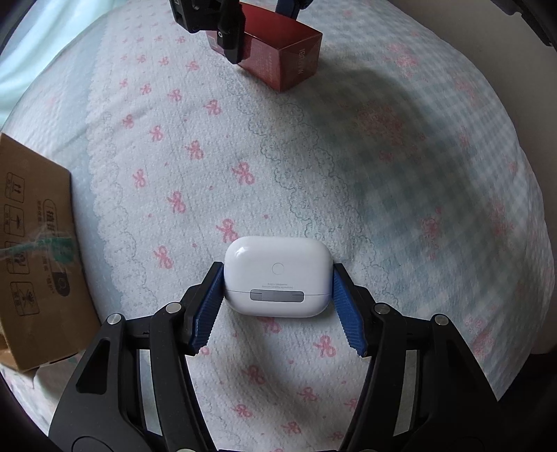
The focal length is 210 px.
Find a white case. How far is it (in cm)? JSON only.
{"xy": [269, 270], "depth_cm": 9.9}
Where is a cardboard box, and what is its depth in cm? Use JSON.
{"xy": [281, 47], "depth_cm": 10.1}
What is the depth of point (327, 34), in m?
0.152
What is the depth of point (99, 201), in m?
0.126
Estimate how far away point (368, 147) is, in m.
0.132
